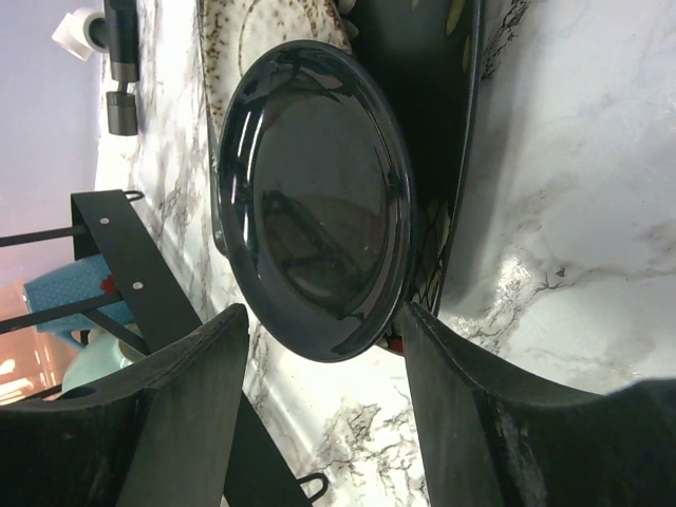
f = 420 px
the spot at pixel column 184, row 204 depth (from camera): 0.395 m
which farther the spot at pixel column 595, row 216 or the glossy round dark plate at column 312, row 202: the glossy round dark plate at column 312, row 202
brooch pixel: no brooch in view
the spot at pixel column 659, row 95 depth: 0.121 m
